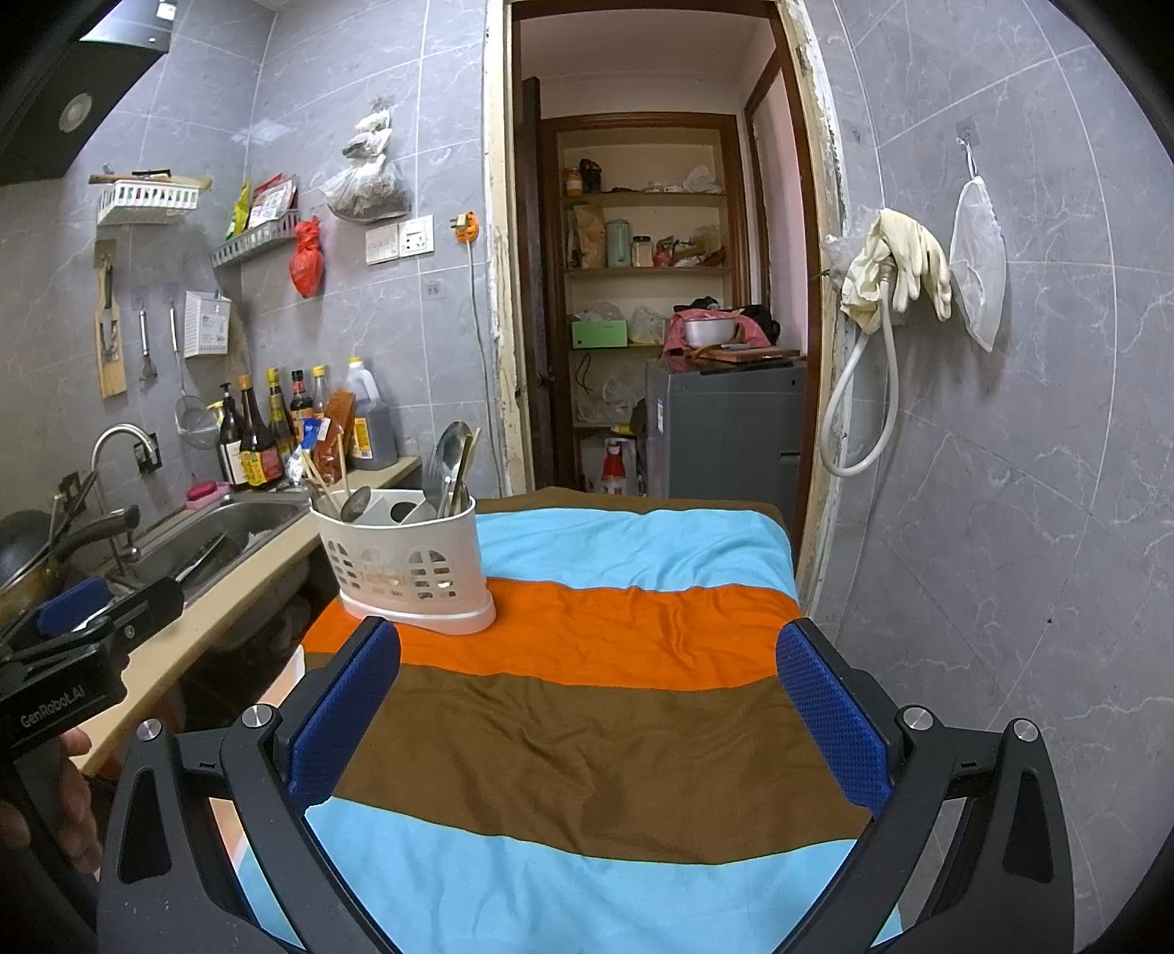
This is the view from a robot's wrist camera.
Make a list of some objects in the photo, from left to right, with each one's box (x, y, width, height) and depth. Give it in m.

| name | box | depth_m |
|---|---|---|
| stainless steel sink | [108, 491, 202, 113] | 0.771 |
| red plastic bag | [289, 216, 35, 82] | 0.781 |
| white plastic utensil basket | [313, 489, 182, 147] | 0.394 |
| metal spoon | [340, 486, 31, 37] | 0.425 |
| grey plastic jug | [346, 357, 53, 113] | 0.898 |
| metal spoon | [437, 421, 35, 97] | 0.409 |
| metal spoon | [446, 428, 35, 88] | 0.406 |
| grey refrigerator | [643, 357, 163, 166] | 1.267 |

